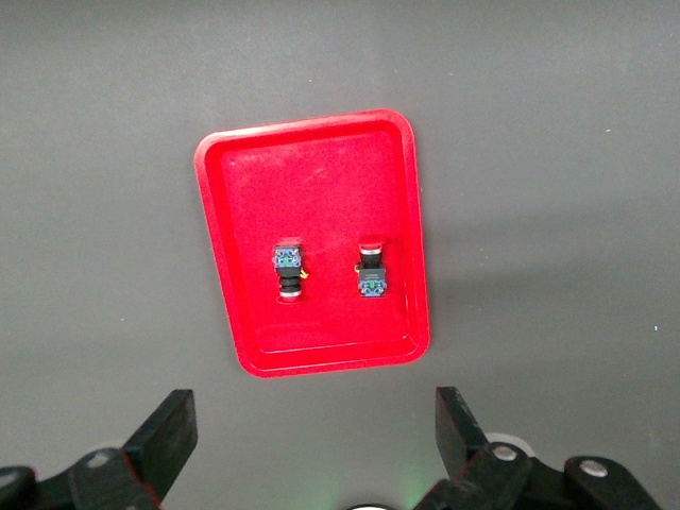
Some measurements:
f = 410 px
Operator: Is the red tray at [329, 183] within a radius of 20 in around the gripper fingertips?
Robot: yes
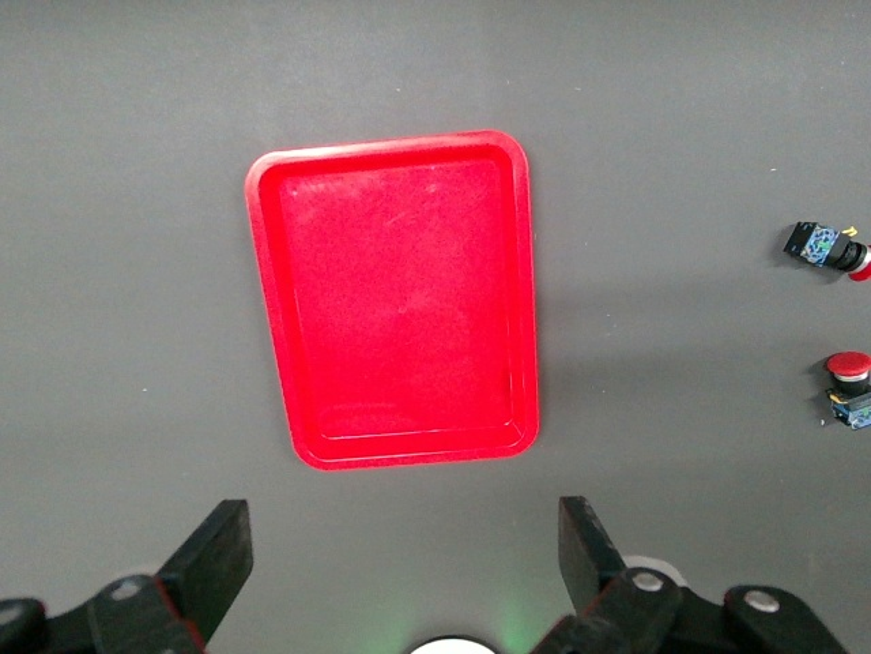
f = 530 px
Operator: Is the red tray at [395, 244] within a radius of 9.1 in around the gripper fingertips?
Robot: no
